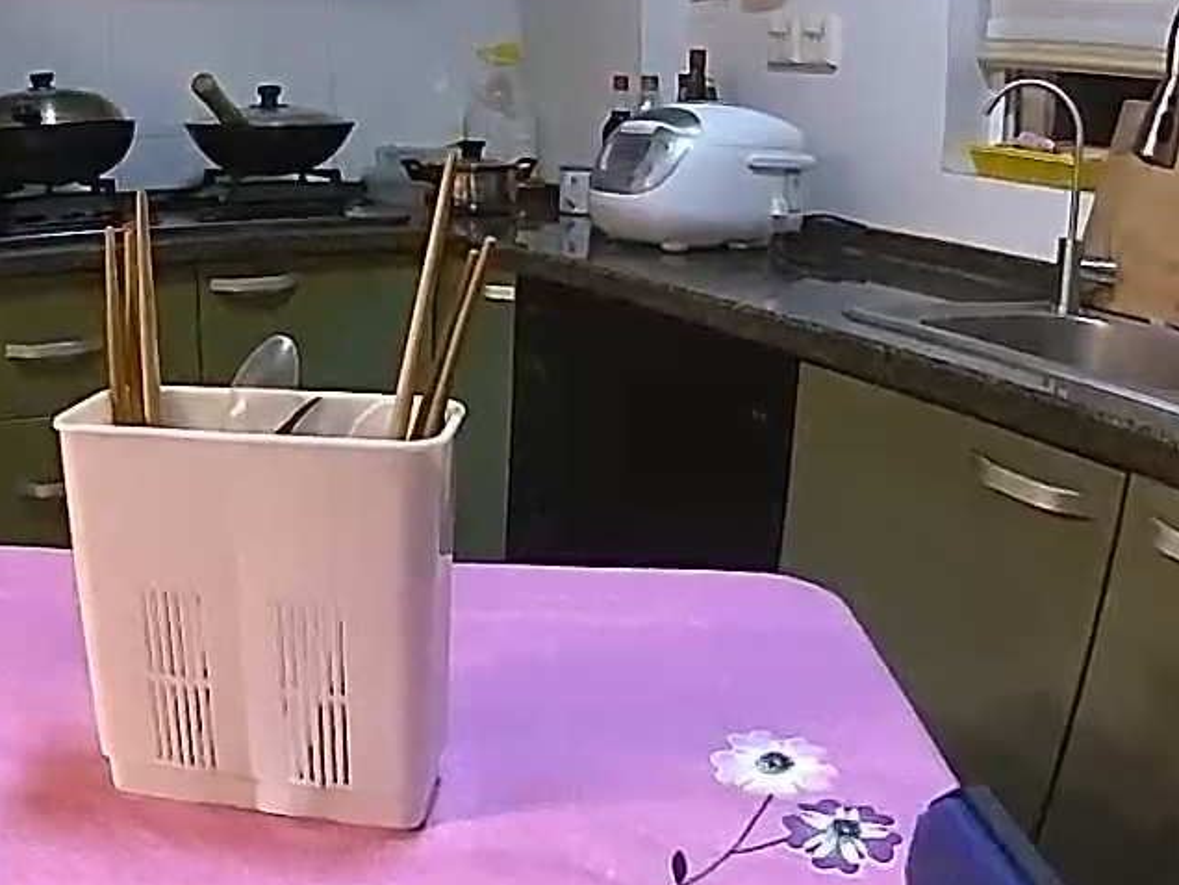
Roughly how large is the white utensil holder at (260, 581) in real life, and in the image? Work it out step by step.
Actual size ≈ 16.1 cm
Edge pixels: (239, 804), (258, 393)
Size in pixels = √((258 - 239)² + (804 - 393)²) = 411 px
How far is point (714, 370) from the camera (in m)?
1.24
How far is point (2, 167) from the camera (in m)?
1.71
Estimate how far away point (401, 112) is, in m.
2.31
